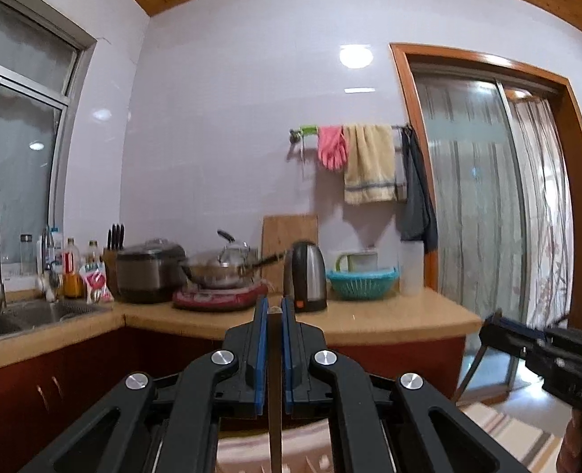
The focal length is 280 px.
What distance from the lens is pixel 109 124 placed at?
1.340 m

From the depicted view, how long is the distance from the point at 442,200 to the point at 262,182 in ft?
3.352

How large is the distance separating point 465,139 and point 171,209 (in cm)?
178.9

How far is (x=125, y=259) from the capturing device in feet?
3.044

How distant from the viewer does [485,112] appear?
1.329 metres

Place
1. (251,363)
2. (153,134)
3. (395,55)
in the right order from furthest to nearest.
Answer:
(153,134)
(395,55)
(251,363)

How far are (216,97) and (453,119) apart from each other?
142.8cm

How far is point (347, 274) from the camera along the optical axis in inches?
38.24

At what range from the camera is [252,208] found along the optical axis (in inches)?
51.89

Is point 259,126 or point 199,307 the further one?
point 259,126

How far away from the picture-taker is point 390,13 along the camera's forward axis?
121.0 centimetres

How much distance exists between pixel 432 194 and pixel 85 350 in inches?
57.69

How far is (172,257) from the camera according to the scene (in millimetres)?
1037

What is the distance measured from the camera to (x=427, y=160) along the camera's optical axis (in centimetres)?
114.7

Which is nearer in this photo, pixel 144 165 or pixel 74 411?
pixel 74 411

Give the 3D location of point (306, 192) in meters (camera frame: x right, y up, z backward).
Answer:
(0.072, 0.207, -1.274)

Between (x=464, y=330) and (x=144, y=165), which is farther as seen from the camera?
(x=144, y=165)

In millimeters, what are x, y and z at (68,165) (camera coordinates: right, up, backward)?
(-1154, 374, -1056)

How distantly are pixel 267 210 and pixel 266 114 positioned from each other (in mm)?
503

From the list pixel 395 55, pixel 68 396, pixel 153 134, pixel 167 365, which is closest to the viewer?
pixel 68 396

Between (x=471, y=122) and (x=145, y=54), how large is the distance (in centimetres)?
230.3

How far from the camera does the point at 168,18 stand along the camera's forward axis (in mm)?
1486

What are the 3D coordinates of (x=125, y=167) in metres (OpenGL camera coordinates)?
(-1.037, 0.439, -1.476)
